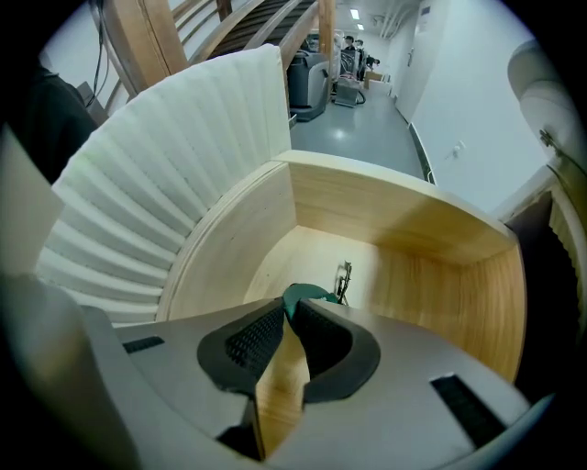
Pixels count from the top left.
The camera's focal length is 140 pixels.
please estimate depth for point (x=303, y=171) 10.5 cm
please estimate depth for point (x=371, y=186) 9.4 cm
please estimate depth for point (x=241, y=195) 9.3 cm
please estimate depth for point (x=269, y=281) 15.7 cm
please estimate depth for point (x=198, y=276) 8.4 cm
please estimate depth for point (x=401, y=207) 9.8 cm
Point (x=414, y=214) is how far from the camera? 9.7 cm
